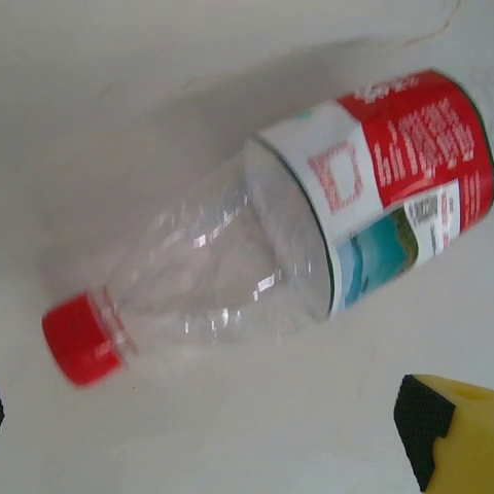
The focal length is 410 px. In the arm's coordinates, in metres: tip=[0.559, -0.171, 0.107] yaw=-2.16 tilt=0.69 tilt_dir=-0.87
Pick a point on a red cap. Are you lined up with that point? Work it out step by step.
Red cap: pixel (81, 345)
Where the gripper would land if lowered straight down: (152, 368)
Gap right in the image ≈ -0.027 m
Gap up in the image ≈ 0.011 m
Image right, in the arm's axes = (cos(yaw), sin(yaw)) = (cos(-2.16), sin(-2.16)) = (-0.556, -0.831)
Image up, in the arm's axes = (-sin(yaw), cos(yaw)) = (0.831, -0.556)
Move = gap right × image right + gap up × image up = -0.027 × (-0.556, -0.831) + 0.011 × (0.831, -0.556) = (0.024, 0.016) m
Target = tip + move = (0.559, -0.171) + (0.024, 0.016) = (0.583, -0.155) m
Length of the move = √(0.024² + 0.016²) = 0.029 m
Lined up (within 0.02 m)? 0.029 ≥ 0.02, so no
